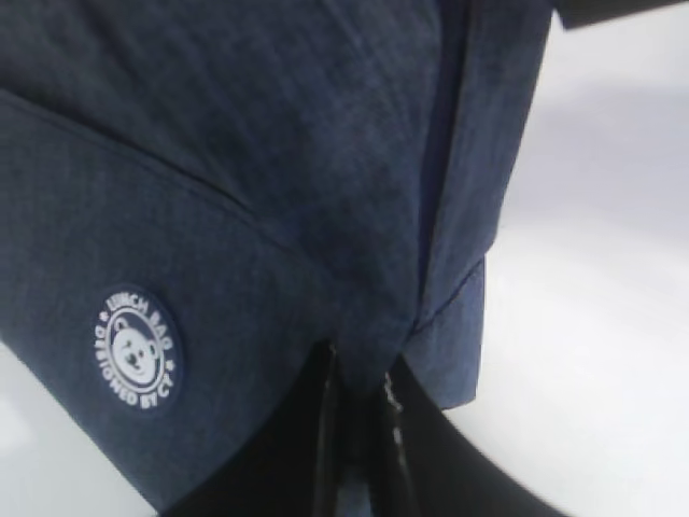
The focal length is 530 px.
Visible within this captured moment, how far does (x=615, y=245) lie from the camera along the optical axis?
0.28 metres

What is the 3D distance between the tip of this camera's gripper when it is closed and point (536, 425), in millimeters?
143

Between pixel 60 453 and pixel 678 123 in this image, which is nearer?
pixel 60 453

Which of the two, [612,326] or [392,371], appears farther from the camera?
[612,326]

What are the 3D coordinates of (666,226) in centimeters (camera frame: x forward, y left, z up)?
(28.6, -17.2, 0.8)

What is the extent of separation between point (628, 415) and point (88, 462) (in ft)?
0.75

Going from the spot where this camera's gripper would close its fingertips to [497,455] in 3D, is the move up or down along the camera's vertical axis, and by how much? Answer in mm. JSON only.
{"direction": "down", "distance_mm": 57}

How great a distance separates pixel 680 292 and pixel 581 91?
14.8cm

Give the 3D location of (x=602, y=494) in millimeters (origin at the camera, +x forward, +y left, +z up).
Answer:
(215, -103, -102)

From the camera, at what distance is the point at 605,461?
0.22 m

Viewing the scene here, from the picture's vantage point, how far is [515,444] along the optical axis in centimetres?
22.5

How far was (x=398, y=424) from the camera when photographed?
82 mm

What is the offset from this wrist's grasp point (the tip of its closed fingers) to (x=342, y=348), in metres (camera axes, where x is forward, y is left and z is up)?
(-0.010, 0.003, 0.009)

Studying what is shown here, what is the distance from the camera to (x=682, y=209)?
0.959 feet

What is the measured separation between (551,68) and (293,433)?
0.35m

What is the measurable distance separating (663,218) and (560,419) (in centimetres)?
13.3

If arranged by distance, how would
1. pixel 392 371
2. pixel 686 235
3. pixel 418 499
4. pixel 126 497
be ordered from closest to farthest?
pixel 418 499
pixel 392 371
pixel 126 497
pixel 686 235

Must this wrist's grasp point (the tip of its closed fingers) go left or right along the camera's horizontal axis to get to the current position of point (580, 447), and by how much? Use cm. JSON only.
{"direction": "right", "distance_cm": 9.7}

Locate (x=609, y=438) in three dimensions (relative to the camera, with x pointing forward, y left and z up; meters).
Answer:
(0.226, -0.112, -0.084)

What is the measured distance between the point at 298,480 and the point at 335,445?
10mm

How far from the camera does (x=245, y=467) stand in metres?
0.07

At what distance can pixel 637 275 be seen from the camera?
0.27 meters

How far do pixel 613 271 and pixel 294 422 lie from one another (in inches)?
9.32

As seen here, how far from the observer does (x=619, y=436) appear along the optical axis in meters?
0.23

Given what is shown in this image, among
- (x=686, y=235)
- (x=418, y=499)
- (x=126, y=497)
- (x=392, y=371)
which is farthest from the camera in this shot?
(x=686, y=235)

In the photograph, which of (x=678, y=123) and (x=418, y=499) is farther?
(x=678, y=123)

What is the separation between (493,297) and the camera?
10.29 inches
